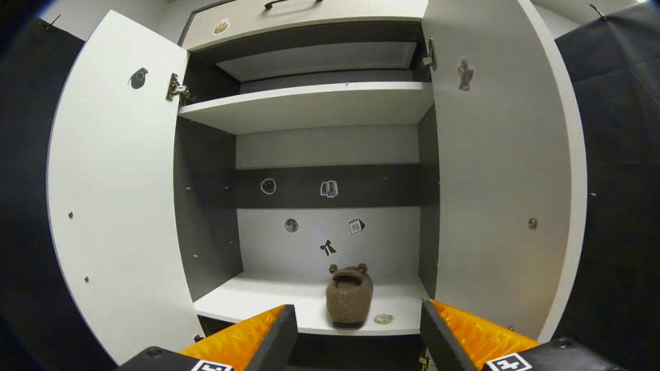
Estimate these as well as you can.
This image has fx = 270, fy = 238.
For this image, determine the depth of point (350, 367). Use a full sentence.
Judging by eye, point (350, 367) is 45.6 cm from the camera.
How far are point (351, 291) and point (211, 109) from each other? Use a full sentence.
The 3D distance between point (351, 291) and point (211, 109) comes to 45.6 cm.
nearer the camera? point (351, 291) or point (348, 68)
Use a full sentence.
Between point (348, 68) and point (351, 291), the nearer to the camera turns out to be point (351, 291).
Now determine: point (211, 109) or point (334, 256), which is farther from the camera? Use a full sentence.
Ranking point (211, 109) and point (334, 256) by depth, the farther comes out as point (334, 256).
Give me the depth of point (231, 203). Use a full sentence.
Point (231, 203) sits 68.4 cm from the camera.
Looking at this photo, what's the depth of point (217, 143)? Use a full sentence.
The camera sees point (217, 143) at a depth of 60.7 cm.
